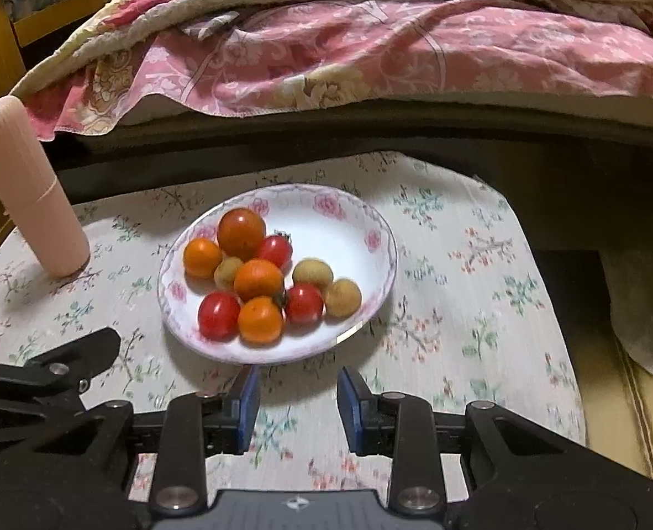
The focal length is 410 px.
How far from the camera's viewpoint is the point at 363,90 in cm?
34.8

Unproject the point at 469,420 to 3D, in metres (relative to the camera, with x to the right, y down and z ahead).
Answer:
(0.033, 0.034, 0.084)

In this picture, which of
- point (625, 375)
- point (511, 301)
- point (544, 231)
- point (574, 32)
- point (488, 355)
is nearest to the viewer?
point (488, 355)

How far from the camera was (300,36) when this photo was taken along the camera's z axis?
33.1 centimetres

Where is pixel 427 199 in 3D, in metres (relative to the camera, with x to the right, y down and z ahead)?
(0.096, -0.062, 0.381)

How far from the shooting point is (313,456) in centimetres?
23.0

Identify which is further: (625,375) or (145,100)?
(625,375)

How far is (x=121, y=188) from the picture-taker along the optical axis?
1.418ft

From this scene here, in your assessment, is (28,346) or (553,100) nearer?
(28,346)

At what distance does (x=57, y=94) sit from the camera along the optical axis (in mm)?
366

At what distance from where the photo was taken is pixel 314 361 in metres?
0.279

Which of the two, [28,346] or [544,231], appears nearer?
[28,346]

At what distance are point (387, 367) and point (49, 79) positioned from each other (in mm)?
461

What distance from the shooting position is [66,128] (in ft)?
1.137

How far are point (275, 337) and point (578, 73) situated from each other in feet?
1.216

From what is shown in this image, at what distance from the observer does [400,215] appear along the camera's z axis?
14.72 inches

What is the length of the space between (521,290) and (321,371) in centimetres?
16.6

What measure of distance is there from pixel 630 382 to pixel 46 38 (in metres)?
1.384

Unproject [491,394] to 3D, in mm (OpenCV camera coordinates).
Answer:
(108, 82, 241)

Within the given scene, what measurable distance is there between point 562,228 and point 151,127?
1.611ft

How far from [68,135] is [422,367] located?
1.558ft

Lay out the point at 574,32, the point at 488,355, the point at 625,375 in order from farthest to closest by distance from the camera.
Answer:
the point at 625,375, the point at 574,32, the point at 488,355

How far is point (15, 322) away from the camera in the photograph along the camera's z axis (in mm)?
316
